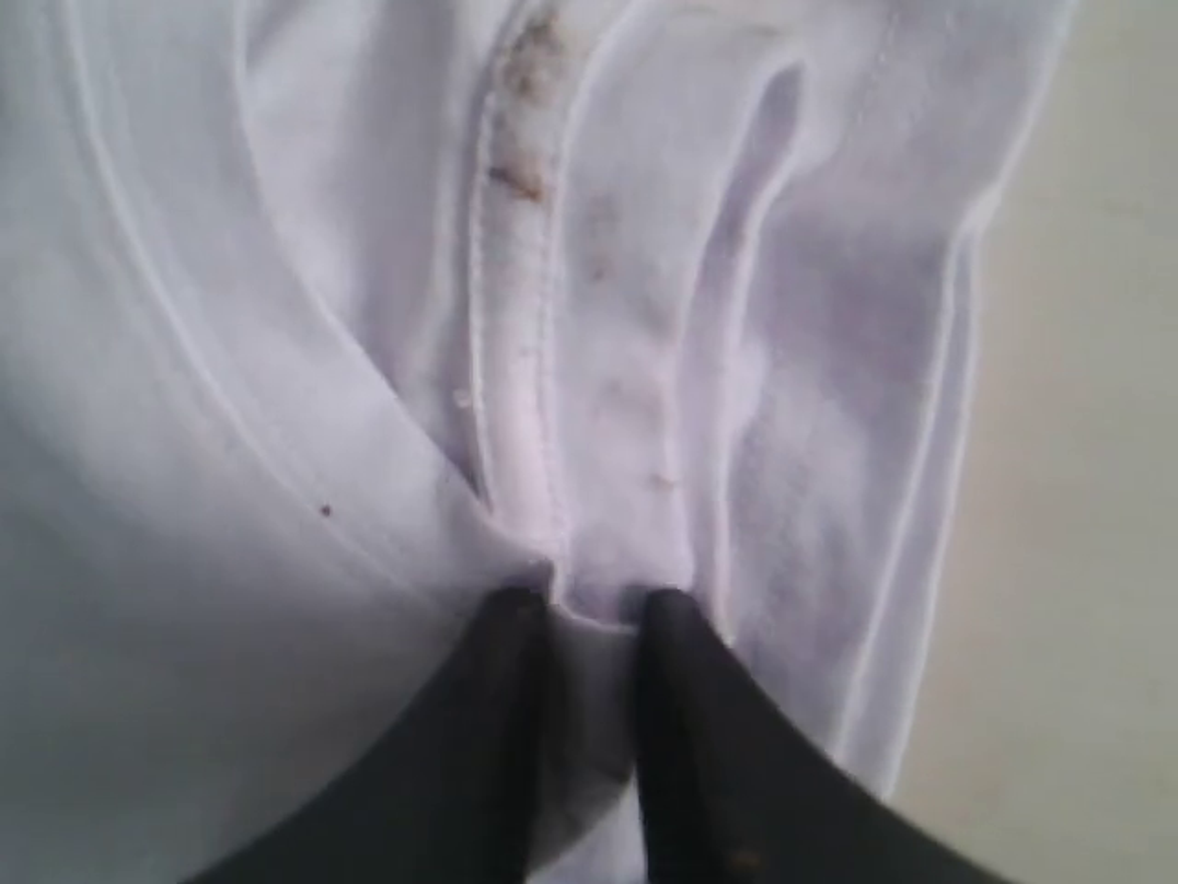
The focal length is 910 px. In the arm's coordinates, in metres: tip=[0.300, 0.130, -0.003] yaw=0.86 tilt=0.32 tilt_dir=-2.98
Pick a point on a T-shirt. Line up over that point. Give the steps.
T-shirt: at (589, 608)
Spot straight below the gripper: (582, 647)
Offset right in the image: about 0.003 m
Offset up in the image: about 0.010 m
Image right, in the arm's axes = (cos(yaw), sin(yaw)) = (cos(0.86), sin(0.86)) = (0.652, 0.758)
Image up, in the arm's axes = (-sin(yaw), cos(yaw)) = (-0.758, 0.652)
Move = offset right * image right + offset up * image up = 0.003 * (0.652, 0.758) + 0.010 * (-0.758, 0.652) = (-0.006, 0.009) m
Target = tip + move = (0.300, 0.130) + (-0.006, 0.009) = (0.294, 0.139) m
Distance to move = sqrt((-0.006)^2 + 0.009^2) = 0.011 m
Lined up to begin with (within 0.02 m)? 0.011 < 0.02, so yes
